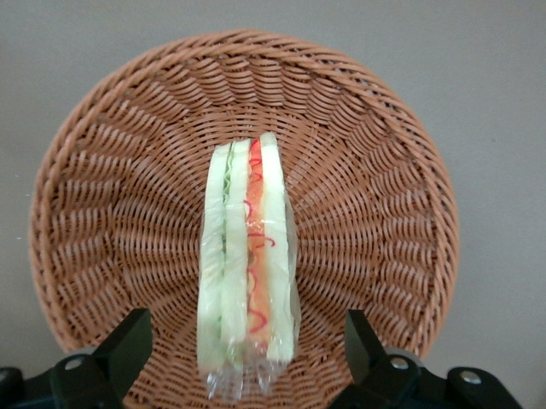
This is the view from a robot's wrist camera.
pixel of the basket = (110, 212)
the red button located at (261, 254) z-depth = Can't see any red button.
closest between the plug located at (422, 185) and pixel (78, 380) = Plug not found.
sandwich pixel = (247, 282)
pixel (171, 54) to pixel (374, 275) straight line = 9 inches.
